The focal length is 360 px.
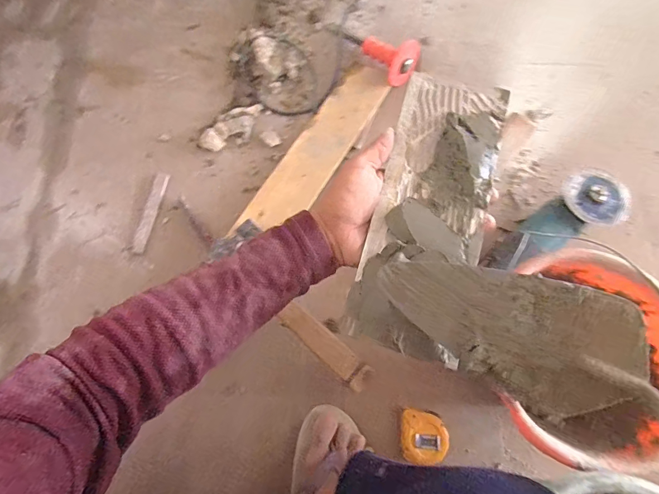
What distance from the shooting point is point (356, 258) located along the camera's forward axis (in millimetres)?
311

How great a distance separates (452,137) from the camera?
1.030ft

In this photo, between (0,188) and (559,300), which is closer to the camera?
(559,300)

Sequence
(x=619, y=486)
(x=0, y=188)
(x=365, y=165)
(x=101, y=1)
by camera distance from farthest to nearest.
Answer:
(x=101, y=1), (x=0, y=188), (x=619, y=486), (x=365, y=165)

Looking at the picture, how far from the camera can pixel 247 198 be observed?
2.029 ft

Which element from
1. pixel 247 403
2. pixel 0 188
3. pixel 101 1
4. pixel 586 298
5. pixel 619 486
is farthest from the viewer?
pixel 101 1

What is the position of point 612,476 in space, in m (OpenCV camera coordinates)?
(0.286, 0.231, 0.361)

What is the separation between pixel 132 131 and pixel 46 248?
9.56 inches

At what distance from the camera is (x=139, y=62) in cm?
67.2

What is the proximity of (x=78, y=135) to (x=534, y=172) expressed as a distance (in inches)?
31.95

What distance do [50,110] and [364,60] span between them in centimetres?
57.8

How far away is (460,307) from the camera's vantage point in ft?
0.79

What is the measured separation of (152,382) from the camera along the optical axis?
0.841 ft

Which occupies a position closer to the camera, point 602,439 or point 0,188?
point 602,439

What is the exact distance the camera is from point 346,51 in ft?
2.23

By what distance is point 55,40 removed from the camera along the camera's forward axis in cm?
68.2

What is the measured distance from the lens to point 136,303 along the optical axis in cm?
26.5

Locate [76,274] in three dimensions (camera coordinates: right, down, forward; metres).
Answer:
(-0.400, 0.043, 0.566)

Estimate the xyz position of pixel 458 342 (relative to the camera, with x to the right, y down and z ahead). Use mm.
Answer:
(89, 66, 248)

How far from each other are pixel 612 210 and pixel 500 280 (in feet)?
1.42

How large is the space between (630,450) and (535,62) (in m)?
0.67

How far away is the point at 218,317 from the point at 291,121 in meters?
0.49

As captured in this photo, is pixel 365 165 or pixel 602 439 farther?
pixel 602 439
